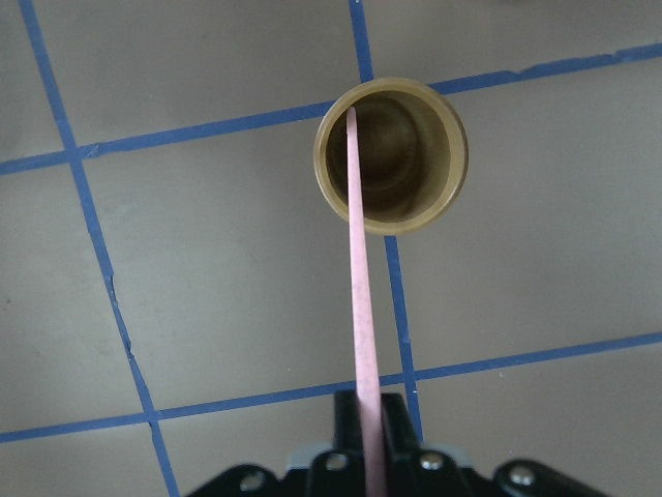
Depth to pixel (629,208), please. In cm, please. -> 38.8
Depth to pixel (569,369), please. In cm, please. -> 42.5
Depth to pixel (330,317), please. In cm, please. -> 41.4
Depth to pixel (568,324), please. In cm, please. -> 41.4
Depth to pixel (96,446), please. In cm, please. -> 44.8
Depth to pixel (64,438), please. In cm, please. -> 44.6
